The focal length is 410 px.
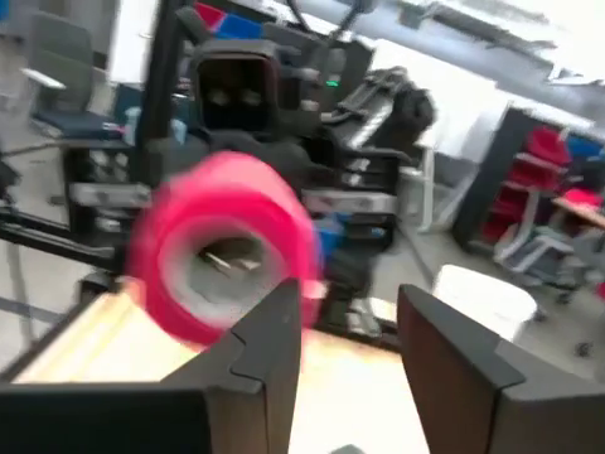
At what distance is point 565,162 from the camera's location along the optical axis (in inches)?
157.98

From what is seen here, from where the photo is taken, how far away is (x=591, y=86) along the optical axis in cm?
445.8

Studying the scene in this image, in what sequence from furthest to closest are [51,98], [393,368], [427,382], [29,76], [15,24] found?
[15,24] > [51,98] > [29,76] > [393,368] > [427,382]

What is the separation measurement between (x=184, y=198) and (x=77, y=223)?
0.151m

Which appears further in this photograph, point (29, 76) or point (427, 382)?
point (29, 76)

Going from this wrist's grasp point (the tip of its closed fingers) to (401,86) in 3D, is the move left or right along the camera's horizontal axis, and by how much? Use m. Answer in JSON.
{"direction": "right", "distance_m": 0.100}

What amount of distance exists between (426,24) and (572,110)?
1.960 meters

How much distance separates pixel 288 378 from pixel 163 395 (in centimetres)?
4.8

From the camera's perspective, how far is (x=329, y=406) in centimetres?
54.0

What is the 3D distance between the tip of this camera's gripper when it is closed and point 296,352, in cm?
2.6

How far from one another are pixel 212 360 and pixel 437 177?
519.8 cm

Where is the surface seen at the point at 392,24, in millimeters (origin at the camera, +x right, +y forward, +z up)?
(1050, 4705, 2356)

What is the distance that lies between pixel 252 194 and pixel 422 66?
194.24 inches

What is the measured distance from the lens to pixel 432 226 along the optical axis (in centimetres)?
487.1

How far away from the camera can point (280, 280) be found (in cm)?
11.3

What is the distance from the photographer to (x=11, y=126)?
3456mm

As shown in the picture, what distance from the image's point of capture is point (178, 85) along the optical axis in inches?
23.15

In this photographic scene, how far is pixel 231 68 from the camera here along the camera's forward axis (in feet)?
0.694

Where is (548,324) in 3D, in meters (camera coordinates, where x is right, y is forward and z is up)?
(2.031, 3.272, -0.806)

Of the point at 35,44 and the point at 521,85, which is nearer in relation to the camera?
the point at 35,44

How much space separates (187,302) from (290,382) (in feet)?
0.149

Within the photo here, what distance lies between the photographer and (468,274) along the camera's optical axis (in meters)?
1.960

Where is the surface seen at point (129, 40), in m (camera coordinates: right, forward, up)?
(-1.891, 4.475, 2.028)

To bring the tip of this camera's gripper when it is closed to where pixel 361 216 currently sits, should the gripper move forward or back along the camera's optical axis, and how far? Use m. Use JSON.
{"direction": "forward", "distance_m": 0.109}

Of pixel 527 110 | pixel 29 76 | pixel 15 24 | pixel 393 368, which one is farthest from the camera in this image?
pixel 527 110

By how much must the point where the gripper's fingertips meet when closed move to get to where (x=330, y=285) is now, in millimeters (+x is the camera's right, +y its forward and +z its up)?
(34, 572, -79)

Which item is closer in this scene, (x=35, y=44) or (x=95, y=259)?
(x=95, y=259)
